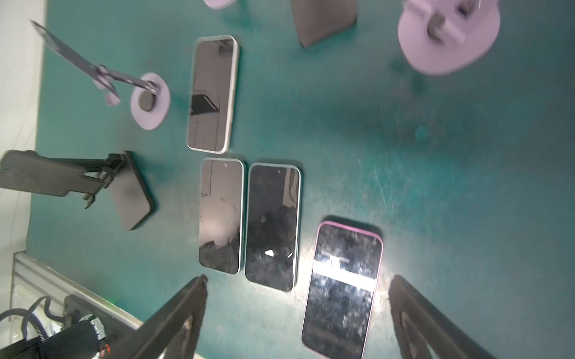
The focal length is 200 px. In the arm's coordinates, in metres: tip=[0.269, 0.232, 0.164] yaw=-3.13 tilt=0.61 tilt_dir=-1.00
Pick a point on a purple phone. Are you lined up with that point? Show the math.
Purple phone: pixel (348, 247)
Where the gripper would land if lowered straight down: (339, 225)
Offset right in the picture ≈ 0.009 m
Offset up in the picture ≈ -0.022 m
Picture right, in the arm's axes = (cos(yaw), sin(yaw)) = (cos(-3.13), sin(-3.13)) = (-1.000, -0.012)
Picture up, in the arm's axes = (-sin(yaw), cos(yaw)) = (0.012, -1.000)
Move = offset right × picture right + offset up × picture up = 0.009 × (-1.000, -0.012) + (-0.022) × (0.012, -1.000) = (-0.009, 0.022) m
New position = tip + move = (0.269, 0.232) + (-0.009, 0.022) = (0.260, 0.254) m
Length of the move = √((-0.009)² + 0.022²) = 0.024 m
Lined up (within 0.02 m)? 0.024 ≥ 0.02, so no
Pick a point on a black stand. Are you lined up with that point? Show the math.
Black stand: pixel (64, 176)
Where the gripper would land if lowered straight down: (339, 225)
Offset right in the picture ≈ -0.353 m
Offset up in the picture ≈ 0.054 m
Picture right, in the arm's axes = (cos(yaw), sin(yaw)) = (cos(-3.13), sin(-3.13)) = (-1.000, -0.012)
Picture up, in the arm's axes = (-sin(yaw), cos(yaw)) = (0.012, -1.000)
Move = offset right × picture right + offset up × picture up = -0.353 × (-1.000, -0.012) + 0.054 × (0.012, -1.000) = (0.354, -0.050) m
New position = tip + move = (0.269, 0.232) + (0.354, -0.050) = (0.623, 0.182) m
Length of the move = √(0.354² + (-0.050)²) = 0.358 m
Lined up (within 0.02 m)? 0.358 ≥ 0.02, so no
